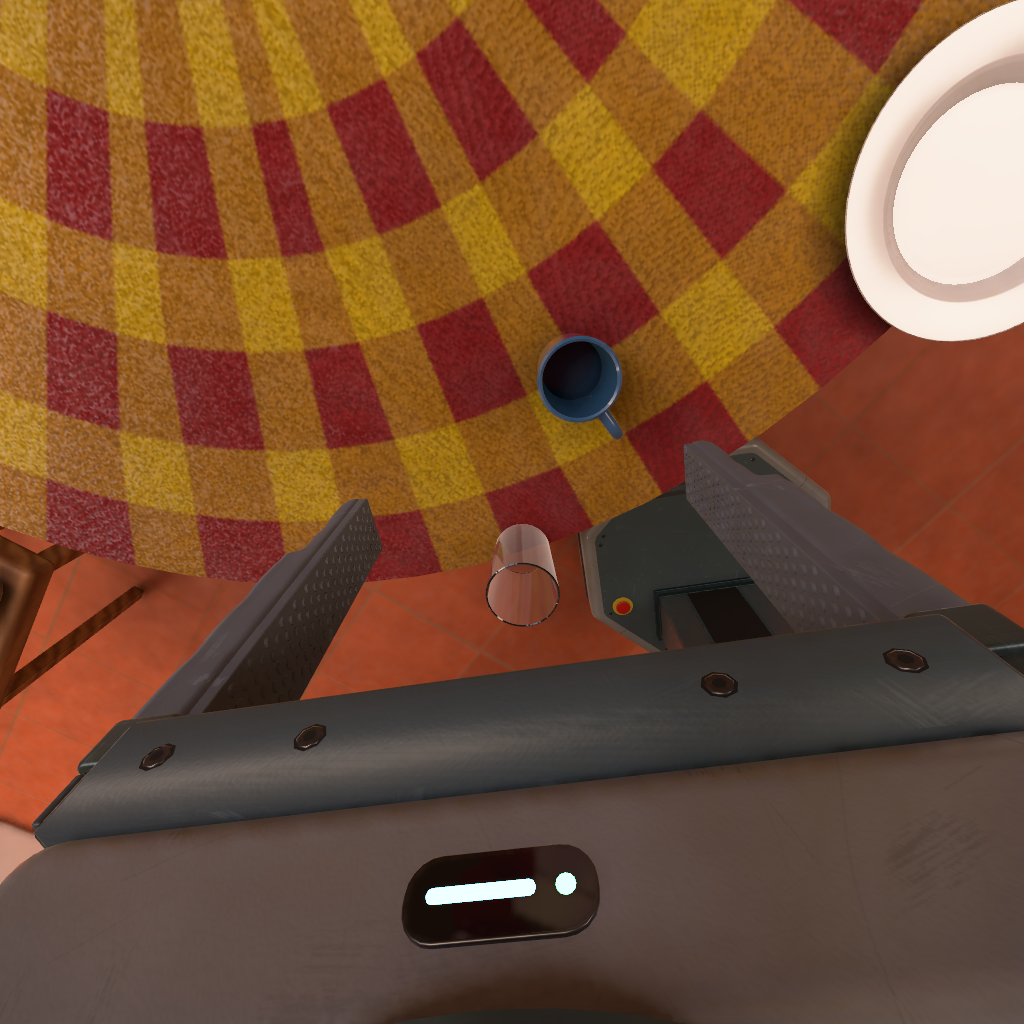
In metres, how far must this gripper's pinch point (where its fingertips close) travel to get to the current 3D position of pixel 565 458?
0.33

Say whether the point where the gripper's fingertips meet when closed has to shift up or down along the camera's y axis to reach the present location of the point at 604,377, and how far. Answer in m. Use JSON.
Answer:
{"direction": "up", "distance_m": 0.120}

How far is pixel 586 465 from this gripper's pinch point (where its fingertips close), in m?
0.33

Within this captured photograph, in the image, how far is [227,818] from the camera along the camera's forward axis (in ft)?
0.21

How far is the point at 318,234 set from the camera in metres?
0.45

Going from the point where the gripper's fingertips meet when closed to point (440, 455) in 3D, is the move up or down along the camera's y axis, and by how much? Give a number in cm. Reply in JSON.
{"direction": "up", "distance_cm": 5.3}

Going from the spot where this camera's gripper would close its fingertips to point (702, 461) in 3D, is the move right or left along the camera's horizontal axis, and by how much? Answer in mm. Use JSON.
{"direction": "right", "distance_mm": 61}

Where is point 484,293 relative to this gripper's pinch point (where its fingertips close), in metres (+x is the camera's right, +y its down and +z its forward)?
(-0.031, -0.196, 0.258)

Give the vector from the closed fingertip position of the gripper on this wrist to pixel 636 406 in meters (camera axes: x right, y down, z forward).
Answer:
(0.119, -0.100, 0.295)

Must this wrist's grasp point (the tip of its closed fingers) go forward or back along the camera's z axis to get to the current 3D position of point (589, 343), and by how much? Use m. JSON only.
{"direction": "forward", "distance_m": 0.268}

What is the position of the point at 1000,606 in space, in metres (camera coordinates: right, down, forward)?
(1.437, 0.278, 1.483)

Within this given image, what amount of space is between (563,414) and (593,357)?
0.09m

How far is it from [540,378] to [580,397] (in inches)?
3.57

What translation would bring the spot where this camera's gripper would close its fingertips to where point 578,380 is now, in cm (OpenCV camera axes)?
(5.9, -12.2, 28.1)

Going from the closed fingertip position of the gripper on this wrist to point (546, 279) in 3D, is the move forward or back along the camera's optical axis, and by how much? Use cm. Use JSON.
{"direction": "forward", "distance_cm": 25.3}

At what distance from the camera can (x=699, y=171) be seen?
0.43 metres

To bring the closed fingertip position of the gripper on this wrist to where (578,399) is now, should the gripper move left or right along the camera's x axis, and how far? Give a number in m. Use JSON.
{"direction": "right", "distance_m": 0.059}

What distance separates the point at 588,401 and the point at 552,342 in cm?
6.3

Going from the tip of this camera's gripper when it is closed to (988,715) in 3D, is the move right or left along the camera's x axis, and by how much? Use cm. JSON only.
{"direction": "right", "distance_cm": 4.8}

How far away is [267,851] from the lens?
2.25 inches
